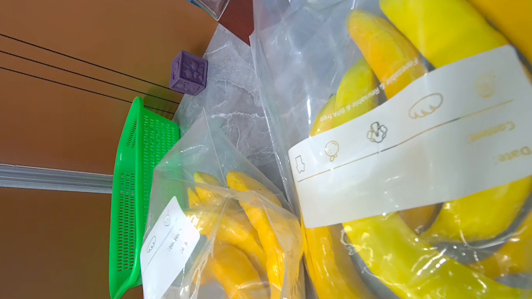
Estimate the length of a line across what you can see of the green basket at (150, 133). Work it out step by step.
True size ≈ 38.1 cm
Opposite edges: (109, 291), (155, 114)
Apparent size = √((155 − 109)² + (291 − 114)²) = 183 px
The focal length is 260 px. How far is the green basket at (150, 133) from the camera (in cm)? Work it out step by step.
Distance from the camera = focal length × true size ÷ apparent size = 260 × 38.1 ÷ 183 = 54.1 cm
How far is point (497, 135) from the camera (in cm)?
10.5
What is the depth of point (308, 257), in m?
0.18
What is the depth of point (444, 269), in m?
0.13
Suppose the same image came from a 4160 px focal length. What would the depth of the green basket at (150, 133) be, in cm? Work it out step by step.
Distance from the camera = focal length × true size ÷ apparent size = 4160 × 38.1 ÷ 183 = 866.1 cm
